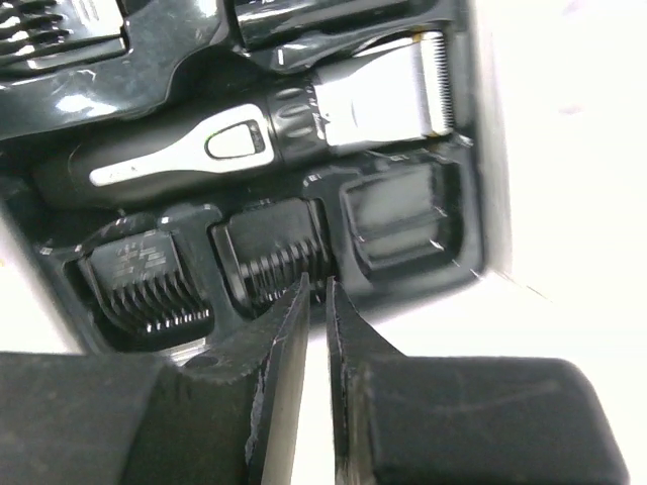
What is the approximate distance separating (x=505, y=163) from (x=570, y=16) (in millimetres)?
58

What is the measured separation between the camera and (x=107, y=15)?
138mm

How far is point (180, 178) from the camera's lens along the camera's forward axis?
0.535ft

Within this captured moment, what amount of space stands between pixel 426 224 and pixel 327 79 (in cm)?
8.1

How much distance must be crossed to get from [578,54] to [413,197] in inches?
3.36

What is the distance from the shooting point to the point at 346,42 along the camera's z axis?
151 millimetres

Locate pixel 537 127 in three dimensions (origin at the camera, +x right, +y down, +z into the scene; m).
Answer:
(0.085, -0.046, 0.163)

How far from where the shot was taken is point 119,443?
0.030 meters

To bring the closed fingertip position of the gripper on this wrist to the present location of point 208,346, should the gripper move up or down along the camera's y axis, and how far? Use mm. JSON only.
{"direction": "down", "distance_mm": 31}

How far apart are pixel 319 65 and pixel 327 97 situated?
13 millimetres

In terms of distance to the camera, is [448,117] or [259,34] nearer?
[259,34]

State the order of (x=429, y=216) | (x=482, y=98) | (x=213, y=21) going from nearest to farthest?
(x=213, y=21), (x=482, y=98), (x=429, y=216)

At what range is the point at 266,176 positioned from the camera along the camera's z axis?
16.9 cm

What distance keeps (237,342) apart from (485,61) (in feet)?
0.461

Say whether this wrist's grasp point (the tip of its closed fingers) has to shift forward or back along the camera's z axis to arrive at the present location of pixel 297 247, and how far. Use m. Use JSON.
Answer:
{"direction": "forward", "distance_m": 0.031}

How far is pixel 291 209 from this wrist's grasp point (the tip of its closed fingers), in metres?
0.042

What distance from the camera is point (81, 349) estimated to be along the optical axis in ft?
0.586

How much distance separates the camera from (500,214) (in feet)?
0.588

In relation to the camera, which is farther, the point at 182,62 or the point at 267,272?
the point at 267,272

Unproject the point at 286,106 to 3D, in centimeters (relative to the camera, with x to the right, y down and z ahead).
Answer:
(-1.7, -5.3, 15.6)

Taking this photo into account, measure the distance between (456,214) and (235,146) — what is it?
0.103m

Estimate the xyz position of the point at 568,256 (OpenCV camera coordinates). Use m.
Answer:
(0.114, 0.008, 0.189)

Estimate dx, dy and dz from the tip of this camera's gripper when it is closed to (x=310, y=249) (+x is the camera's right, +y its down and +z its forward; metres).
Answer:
(-0.004, -0.015, 0.031)

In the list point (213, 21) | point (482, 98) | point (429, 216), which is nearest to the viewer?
point (213, 21)

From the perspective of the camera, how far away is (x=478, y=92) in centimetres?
16.2

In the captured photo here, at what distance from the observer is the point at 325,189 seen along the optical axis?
0.559ft
